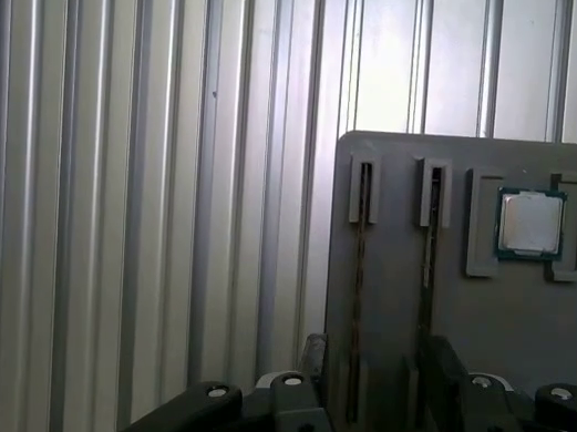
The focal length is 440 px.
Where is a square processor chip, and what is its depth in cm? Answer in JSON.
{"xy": [531, 214], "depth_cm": 22.9}
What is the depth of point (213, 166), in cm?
24.9
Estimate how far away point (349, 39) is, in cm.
24.6
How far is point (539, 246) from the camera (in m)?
0.230
